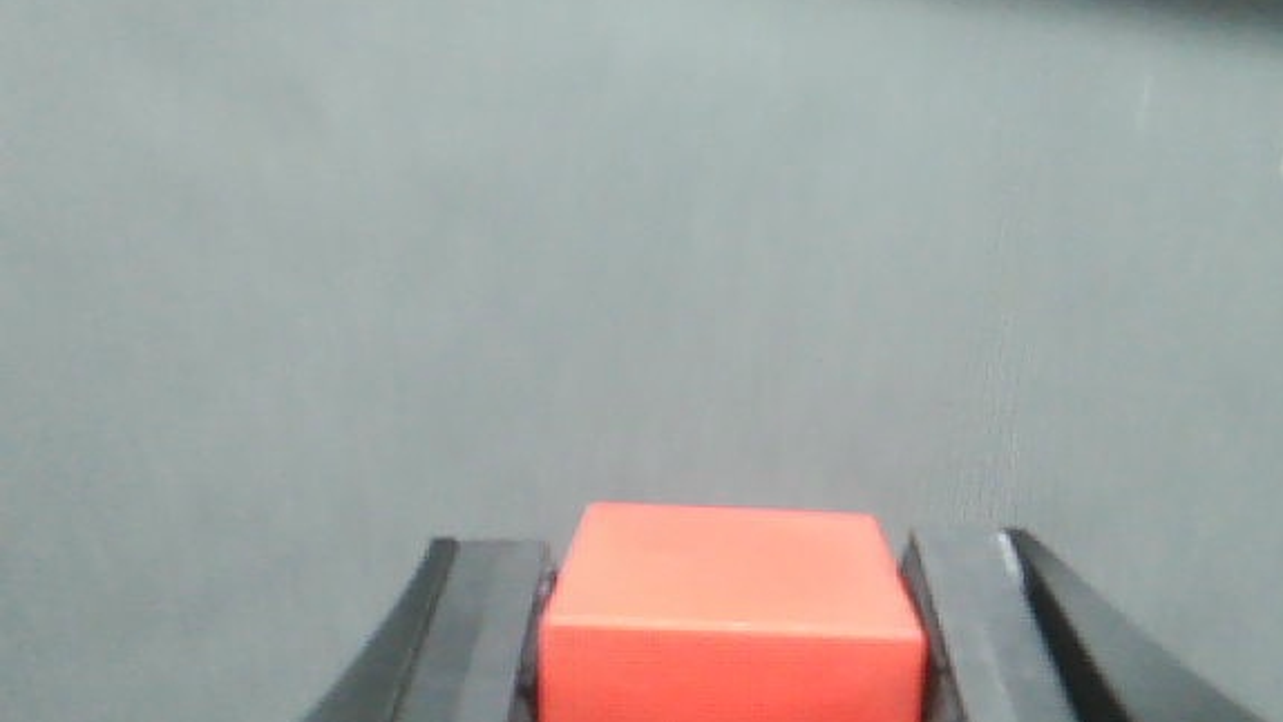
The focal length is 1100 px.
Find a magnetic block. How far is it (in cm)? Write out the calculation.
Pixel: (732, 673)
Opposite edges: (539, 692), (919, 692)
Span in pixels = 919 - 539 = 380 px
True span ≈ 3.3 cm
Depth = focal length · true span / span in pixels = 1100 · 3.3 / 380 = 9.6 cm
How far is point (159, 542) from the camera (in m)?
0.397
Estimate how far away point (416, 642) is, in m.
0.095
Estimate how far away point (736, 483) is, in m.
0.438
